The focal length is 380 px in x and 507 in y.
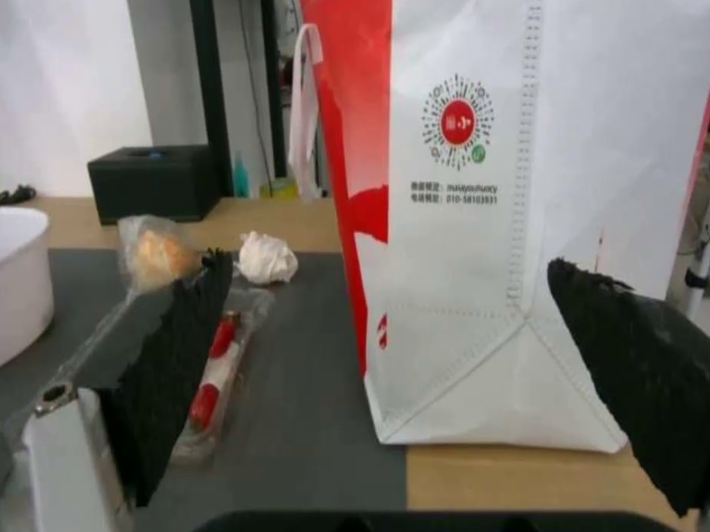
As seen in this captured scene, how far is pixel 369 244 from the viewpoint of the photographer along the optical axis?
0.293m

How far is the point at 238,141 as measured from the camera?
50.33 inches

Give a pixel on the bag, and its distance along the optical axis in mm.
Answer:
(464,220), 266 mm

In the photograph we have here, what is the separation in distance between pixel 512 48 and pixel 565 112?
47 millimetres

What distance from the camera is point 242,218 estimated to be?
30.40 inches

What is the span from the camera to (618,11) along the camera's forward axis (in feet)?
0.742

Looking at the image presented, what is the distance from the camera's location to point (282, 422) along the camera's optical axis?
0.355 meters

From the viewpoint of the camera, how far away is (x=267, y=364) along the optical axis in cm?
42.0

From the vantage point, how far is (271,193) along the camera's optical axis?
108.6cm

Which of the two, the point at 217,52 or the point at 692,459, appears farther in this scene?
the point at 217,52

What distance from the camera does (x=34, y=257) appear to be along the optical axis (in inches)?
17.32

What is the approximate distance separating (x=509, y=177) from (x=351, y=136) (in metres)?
0.119

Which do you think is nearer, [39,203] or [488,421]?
[488,421]

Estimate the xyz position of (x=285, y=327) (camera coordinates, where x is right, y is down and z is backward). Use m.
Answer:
(-0.086, 0.058, -0.473)

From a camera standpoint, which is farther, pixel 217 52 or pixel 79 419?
pixel 217 52

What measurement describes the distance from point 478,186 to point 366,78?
99mm

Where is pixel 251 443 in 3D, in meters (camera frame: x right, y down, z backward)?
(-0.093, 0.120, -0.338)

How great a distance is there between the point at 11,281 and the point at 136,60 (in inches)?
20.64
